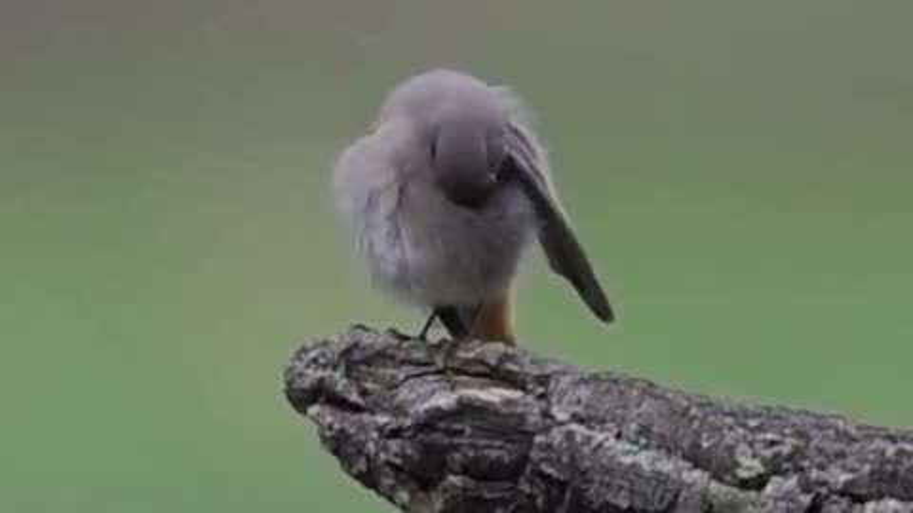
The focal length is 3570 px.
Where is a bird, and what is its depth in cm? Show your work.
Pixel: (457, 204)
Edges: (390, 90), (516, 342)
Size in the image = √((516 - 390)² + (342 - 90)²) = 282 px
Physical size ≈ 9.5 cm
Distance from the camera = focal length × physical size / size in the image = 3570 × 9.5 / 282 = 120.3 cm
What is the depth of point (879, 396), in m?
1.620
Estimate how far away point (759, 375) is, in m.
1.635
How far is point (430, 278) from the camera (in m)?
1.210
